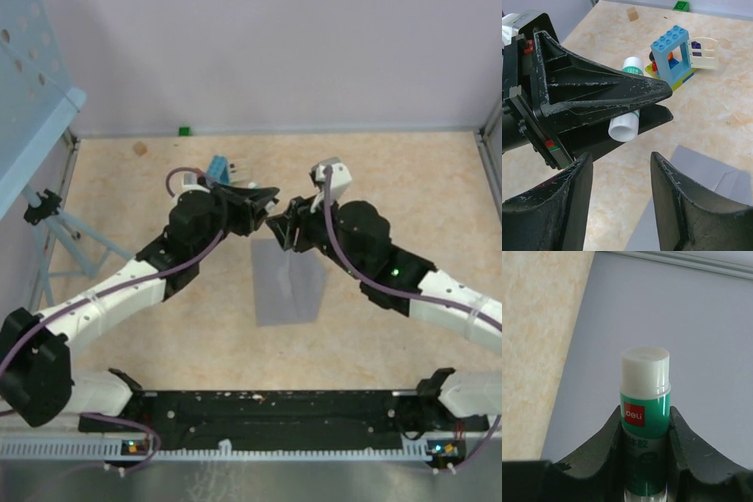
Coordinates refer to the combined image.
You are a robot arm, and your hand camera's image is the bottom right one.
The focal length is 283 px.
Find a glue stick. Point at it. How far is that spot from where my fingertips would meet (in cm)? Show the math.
Where the fingertips would meet: at (647, 413), depth ~ 14.9 cm
Glue stick: at (645, 391), depth ~ 10.1 cm
Forward = object depth - fingertip depth = 10.1 - 14.9 = -4.8 cm
Right of the fingertips ~ -0.1 cm
Down from the fingertips ~ -1.4 cm
Straight-line distance = sqrt(forward**2 + right**2 + down**2) = sqrt((-4.8)**2 + (-0.1)**2 + (-1.4)**2) = 5.0 cm
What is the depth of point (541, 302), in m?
0.541
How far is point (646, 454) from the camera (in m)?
0.112
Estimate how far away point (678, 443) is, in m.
0.097
